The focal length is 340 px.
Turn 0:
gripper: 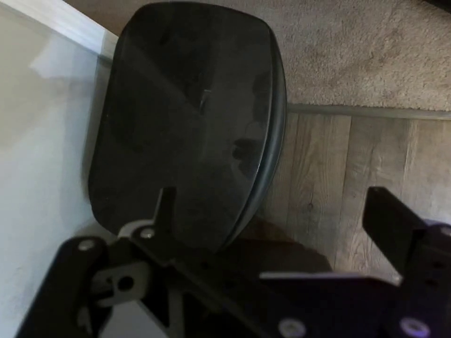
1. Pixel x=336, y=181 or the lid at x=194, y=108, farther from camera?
Pixel x=336, y=181 is the farther one.
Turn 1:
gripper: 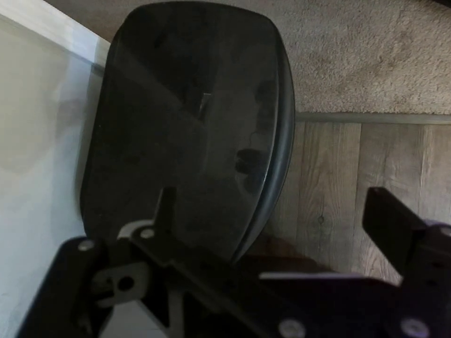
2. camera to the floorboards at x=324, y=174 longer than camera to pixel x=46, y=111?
yes
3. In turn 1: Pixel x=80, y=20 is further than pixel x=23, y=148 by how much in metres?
Estimated 0.748 meters.
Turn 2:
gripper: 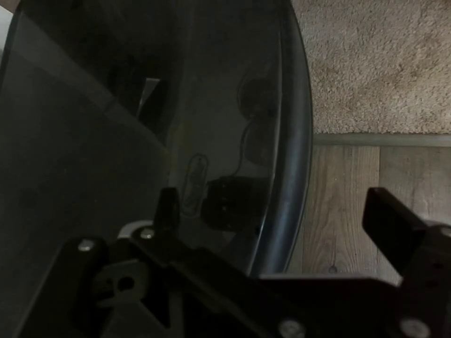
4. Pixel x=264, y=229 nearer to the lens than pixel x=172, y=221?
no
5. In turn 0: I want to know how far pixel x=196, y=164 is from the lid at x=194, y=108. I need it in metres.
approx 0.085 meters
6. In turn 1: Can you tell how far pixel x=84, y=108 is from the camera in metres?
0.622 meters, roughly.
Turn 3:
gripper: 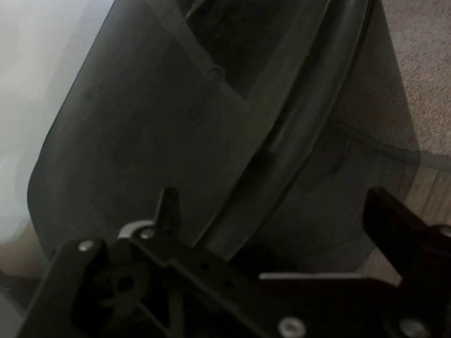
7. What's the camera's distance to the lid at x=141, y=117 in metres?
The camera is 0.262 meters from the lid at x=141, y=117.
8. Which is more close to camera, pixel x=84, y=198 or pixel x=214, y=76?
Going with pixel x=214, y=76.
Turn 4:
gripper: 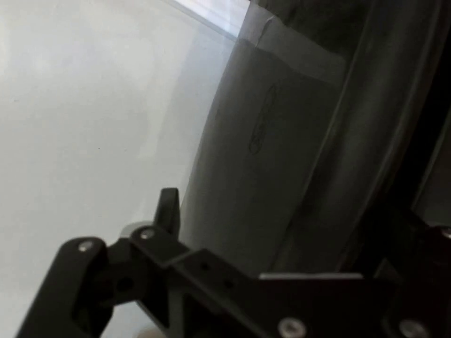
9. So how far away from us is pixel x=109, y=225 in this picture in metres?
About 0.419 meters.
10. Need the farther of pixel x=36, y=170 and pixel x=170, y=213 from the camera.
Pixel x=36, y=170 is deeper.
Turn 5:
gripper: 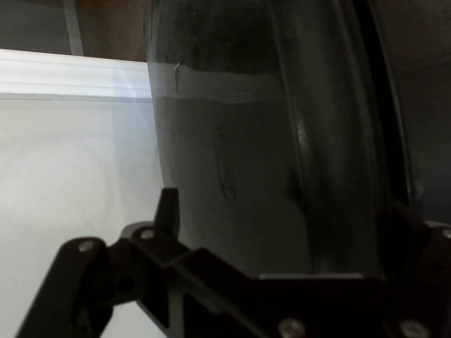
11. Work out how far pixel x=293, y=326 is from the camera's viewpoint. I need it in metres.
Estimated at 0.070 meters.
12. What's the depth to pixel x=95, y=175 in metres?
The depth is 0.415 meters.
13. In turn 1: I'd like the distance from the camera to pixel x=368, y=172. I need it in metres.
0.973 meters, roughly.
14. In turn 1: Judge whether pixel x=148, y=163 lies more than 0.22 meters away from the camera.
yes
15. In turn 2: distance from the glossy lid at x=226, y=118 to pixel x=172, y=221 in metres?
I get 0.128 meters.
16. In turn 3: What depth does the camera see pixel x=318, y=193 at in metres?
The depth is 0.272 meters.
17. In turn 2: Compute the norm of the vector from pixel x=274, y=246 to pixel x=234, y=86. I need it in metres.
Estimated: 0.114 meters.
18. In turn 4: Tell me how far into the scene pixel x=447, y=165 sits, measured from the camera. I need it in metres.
It's 0.149 meters away.
